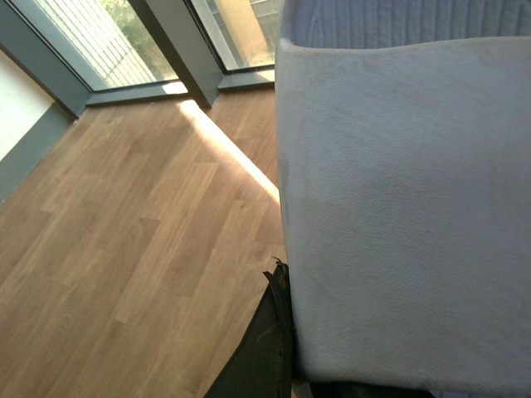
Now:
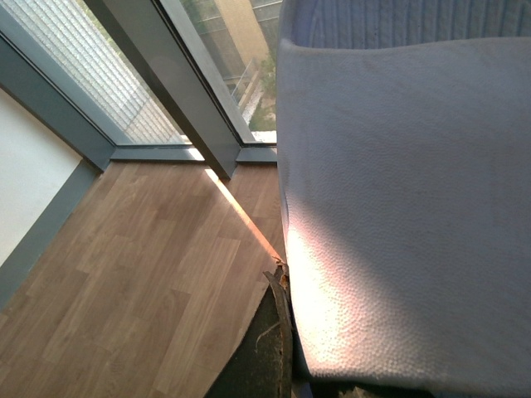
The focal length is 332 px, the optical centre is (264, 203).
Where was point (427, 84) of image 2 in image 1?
moved
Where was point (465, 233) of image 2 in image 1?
moved
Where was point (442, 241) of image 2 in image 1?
moved
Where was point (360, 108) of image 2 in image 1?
moved
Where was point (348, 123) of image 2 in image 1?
moved
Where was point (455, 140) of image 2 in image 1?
moved
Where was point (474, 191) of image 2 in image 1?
moved
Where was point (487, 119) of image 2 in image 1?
moved
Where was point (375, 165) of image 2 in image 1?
moved
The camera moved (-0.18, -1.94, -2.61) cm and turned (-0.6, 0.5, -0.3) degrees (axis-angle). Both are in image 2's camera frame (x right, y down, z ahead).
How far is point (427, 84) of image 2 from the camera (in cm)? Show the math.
Match in image 1: it moved, so can't triangulate
Depth: about 7.3 cm
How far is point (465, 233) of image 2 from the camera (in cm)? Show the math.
Match in image 1: it moved, so can't triangulate
Depth: about 6.4 cm
